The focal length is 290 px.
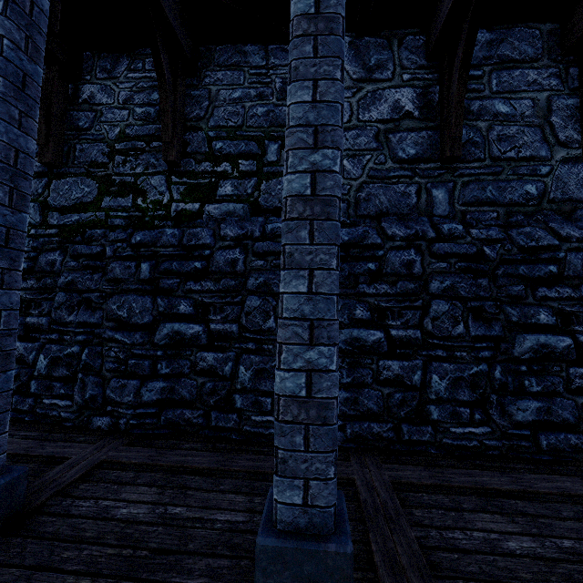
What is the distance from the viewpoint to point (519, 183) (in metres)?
4.12

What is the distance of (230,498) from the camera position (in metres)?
2.57

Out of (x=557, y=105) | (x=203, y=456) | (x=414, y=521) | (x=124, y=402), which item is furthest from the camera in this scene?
(x=557, y=105)

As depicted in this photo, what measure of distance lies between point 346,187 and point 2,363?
420 cm

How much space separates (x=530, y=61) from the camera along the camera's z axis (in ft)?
13.9

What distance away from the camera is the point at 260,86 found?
465cm

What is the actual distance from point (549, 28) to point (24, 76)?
6.53m

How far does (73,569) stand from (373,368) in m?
3.10

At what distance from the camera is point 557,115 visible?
4.14 meters

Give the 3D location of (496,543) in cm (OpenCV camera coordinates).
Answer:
(151, 185, 214)

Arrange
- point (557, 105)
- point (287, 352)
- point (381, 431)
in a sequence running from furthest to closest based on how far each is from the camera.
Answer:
point (557, 105)
point (381, 431)
point (287, 352)

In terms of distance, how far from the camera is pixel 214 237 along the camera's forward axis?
4281 mm

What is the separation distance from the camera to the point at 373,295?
380 cm

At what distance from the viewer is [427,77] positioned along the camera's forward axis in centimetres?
433

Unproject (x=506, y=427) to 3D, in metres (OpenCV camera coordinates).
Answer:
(2.53, 1.61, 3.44)

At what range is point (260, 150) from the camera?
457cm

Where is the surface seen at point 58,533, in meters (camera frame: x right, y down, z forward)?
(-1.70, 1.76, 2.12)

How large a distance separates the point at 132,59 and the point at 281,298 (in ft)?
18.4

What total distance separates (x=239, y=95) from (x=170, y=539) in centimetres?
556

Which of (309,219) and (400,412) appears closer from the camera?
(309,219)

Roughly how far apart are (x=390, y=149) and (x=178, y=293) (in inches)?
146

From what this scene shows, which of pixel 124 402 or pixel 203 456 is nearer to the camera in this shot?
pixel 203 456

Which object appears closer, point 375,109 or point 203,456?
point 203,456
